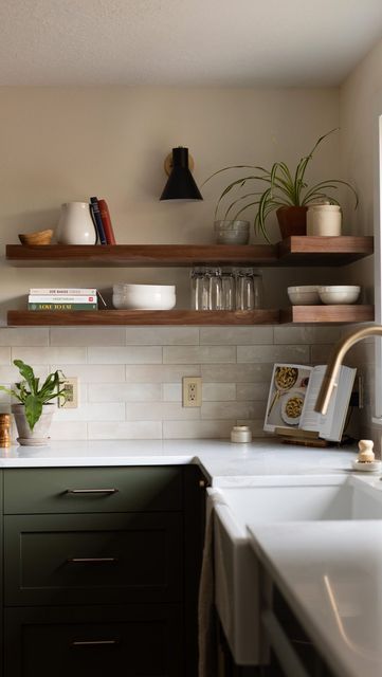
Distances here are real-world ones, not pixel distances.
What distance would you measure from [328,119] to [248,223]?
0.62 meters

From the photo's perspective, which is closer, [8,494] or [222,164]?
[8,494]

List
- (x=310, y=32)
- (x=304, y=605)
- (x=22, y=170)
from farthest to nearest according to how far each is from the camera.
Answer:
(x=22, y=170) → (x=310, y=32) → (x=304, y=605)

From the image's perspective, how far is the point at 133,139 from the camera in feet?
12.2

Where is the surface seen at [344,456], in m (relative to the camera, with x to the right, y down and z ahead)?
(0.55, 0.42, 3.15)

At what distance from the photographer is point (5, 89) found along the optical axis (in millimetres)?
3693

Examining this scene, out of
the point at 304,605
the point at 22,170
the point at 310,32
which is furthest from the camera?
the point at 22,170

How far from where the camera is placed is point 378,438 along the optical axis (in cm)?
324

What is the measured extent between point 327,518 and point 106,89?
209 centimetres

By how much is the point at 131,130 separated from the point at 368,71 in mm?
1014

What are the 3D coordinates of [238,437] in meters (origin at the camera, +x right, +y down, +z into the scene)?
(0.19, 0.40, 3.52)

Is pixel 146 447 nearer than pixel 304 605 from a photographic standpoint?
No

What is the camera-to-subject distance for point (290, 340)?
3.74m

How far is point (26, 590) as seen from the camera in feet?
10.2

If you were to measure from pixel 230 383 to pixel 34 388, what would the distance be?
2.70 feet

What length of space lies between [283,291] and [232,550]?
6.58ft

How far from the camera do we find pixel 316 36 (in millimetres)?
3143

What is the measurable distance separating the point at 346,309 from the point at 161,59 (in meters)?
1.19

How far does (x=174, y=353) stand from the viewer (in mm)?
3705

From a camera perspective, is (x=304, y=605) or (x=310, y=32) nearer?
(x=304, y=605)

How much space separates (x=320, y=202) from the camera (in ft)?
11.3

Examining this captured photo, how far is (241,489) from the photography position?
2.55 metres

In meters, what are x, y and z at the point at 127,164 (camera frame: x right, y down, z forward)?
(-0.27, -0.74, 3.72)
